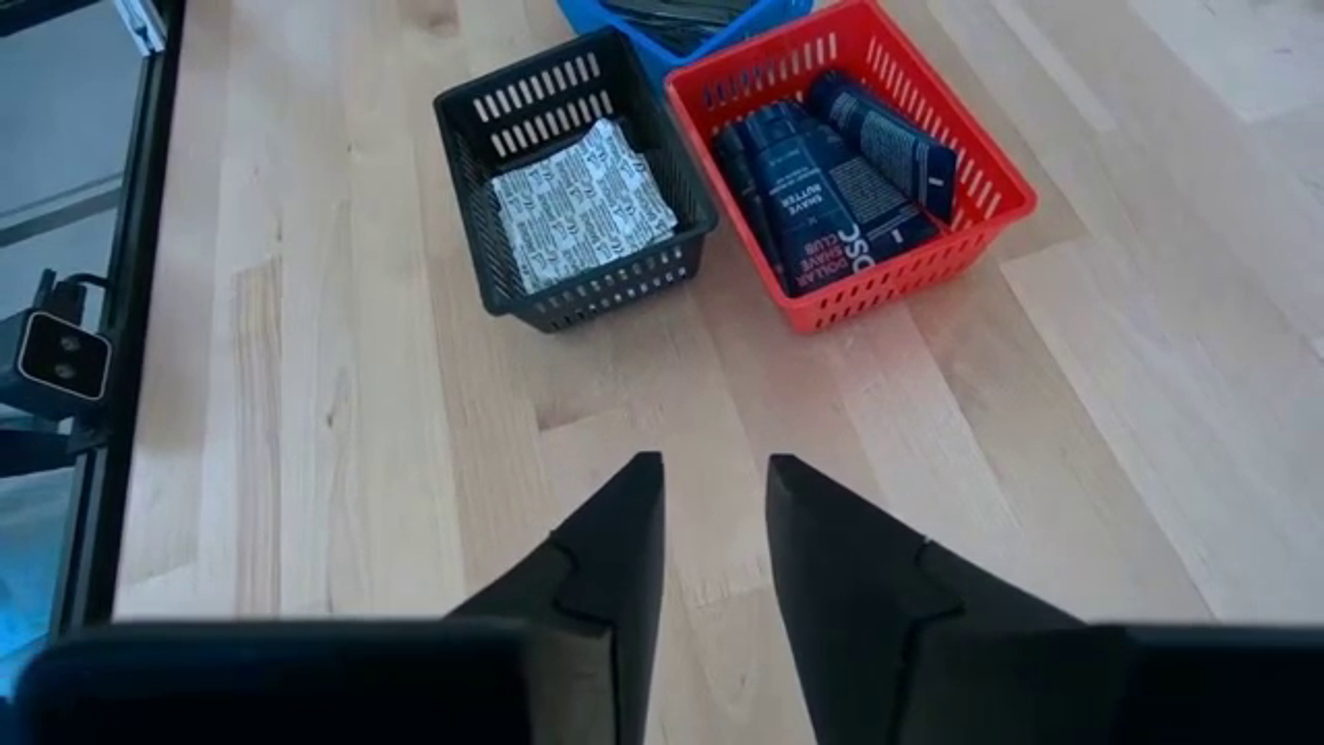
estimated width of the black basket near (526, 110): 11.3 cm.
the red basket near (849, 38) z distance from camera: 34.3 cm.
